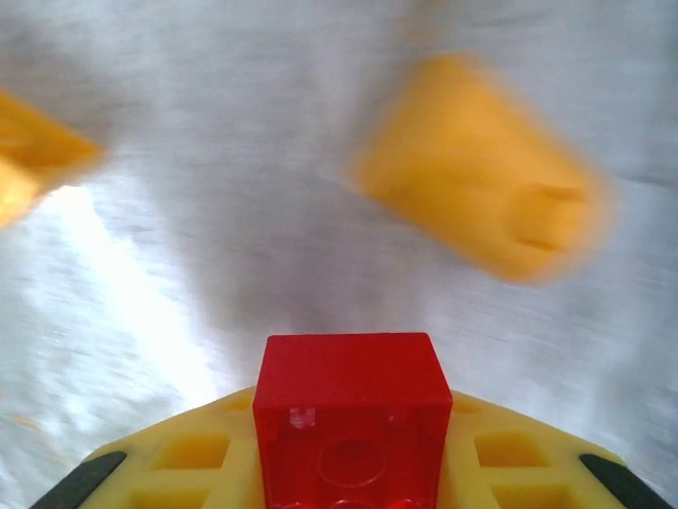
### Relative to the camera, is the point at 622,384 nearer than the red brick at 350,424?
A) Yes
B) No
B

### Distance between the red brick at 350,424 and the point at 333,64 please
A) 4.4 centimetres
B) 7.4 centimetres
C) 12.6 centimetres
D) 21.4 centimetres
B

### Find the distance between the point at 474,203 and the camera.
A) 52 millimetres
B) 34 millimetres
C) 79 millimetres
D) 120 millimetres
C

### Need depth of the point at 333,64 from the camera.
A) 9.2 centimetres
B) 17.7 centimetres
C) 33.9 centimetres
A

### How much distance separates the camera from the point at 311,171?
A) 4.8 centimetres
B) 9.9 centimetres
B

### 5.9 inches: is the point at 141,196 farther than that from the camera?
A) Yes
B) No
B

